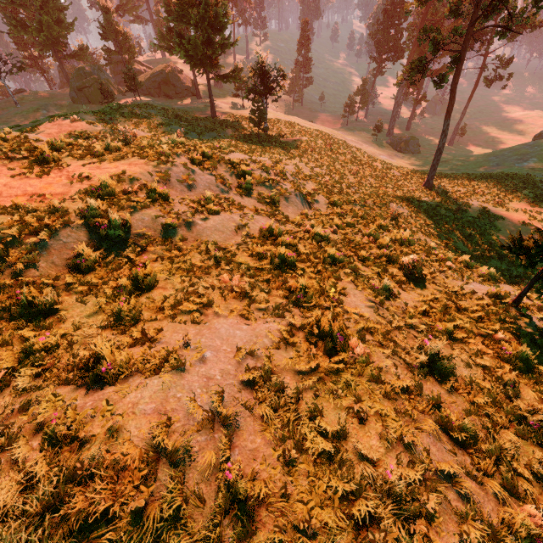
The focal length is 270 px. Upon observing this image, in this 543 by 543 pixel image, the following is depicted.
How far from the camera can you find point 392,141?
4803 centimetres

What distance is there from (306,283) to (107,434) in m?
4.25

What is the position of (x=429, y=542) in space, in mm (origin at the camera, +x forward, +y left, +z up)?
(2328, -1357, -2324)

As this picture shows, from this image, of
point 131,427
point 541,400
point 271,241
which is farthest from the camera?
point 271,241

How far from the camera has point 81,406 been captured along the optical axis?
289 centimetres

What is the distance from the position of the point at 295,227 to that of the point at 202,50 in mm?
27258

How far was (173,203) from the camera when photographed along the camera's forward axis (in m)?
7.97

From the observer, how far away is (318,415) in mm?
3270

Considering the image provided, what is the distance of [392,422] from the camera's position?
130 inches

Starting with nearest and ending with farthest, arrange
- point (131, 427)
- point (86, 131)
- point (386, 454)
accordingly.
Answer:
point (131, 427) → point (386, 454) → point (86, 131)

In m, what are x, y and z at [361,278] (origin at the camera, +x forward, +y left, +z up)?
(6.80, -2.26, -0.18)

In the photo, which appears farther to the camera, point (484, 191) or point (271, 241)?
point (484, 191)

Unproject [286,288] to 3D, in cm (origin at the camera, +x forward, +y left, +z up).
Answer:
(596, -33, -36)

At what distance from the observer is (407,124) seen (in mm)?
63062

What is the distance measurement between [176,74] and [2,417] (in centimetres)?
5429

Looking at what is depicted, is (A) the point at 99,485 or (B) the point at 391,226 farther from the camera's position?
(B) the point at 391,226

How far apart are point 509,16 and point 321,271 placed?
2740cm

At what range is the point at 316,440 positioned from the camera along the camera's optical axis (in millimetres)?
2955

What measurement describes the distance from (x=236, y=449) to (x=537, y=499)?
142 inches

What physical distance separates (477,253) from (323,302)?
1474 centimetres

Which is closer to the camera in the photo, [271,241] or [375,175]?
[271,241]

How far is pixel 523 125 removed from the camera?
214 ft

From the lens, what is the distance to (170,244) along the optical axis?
6.61m
